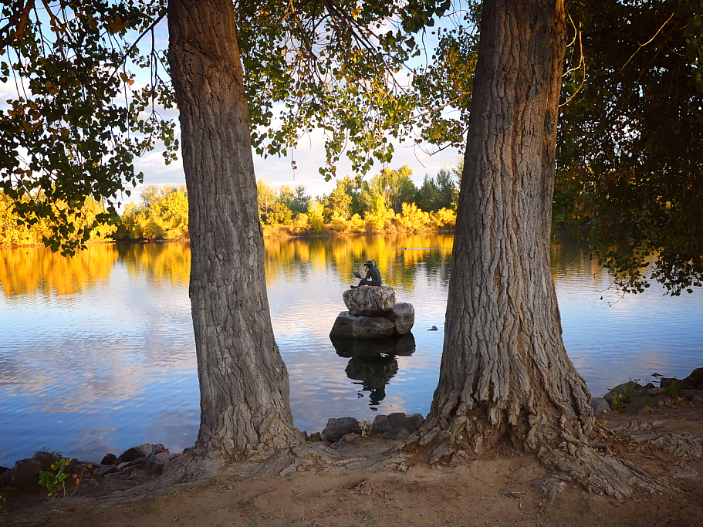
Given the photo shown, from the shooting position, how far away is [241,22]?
5.93 m

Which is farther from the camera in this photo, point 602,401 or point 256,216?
point 602,401

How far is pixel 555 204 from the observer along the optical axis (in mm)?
7007

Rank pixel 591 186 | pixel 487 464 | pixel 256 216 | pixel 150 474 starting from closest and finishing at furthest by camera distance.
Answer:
pixel 487 464
pixel 256 216
pixel 150 474
pixel 591 186

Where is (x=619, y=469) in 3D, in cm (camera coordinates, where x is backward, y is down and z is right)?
(-330, 130, 169)

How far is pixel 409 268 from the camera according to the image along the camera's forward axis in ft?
80.2

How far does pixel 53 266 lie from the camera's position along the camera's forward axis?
111ft

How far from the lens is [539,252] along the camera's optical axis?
3814 mm

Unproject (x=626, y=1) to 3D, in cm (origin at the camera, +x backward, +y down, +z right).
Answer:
(-572, -286, 300)

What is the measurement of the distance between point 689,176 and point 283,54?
4768mm

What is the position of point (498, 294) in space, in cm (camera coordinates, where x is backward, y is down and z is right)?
(-375, 22, 106)

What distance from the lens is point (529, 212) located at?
3.81 meters

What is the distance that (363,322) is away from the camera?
11977 millimetres

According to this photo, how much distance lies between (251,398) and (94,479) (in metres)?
2.14

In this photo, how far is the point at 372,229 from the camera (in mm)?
67137

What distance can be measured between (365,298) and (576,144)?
6384mm

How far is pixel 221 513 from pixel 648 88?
593 cm

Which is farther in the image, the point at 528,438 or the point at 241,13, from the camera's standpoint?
the point at 241,13

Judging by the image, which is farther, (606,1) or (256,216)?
(606,1)

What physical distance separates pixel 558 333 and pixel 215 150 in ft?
9.53

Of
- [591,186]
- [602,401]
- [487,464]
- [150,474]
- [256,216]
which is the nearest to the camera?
[487,464]

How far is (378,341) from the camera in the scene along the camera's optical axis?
11860 mm

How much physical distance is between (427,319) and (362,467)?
1028cm
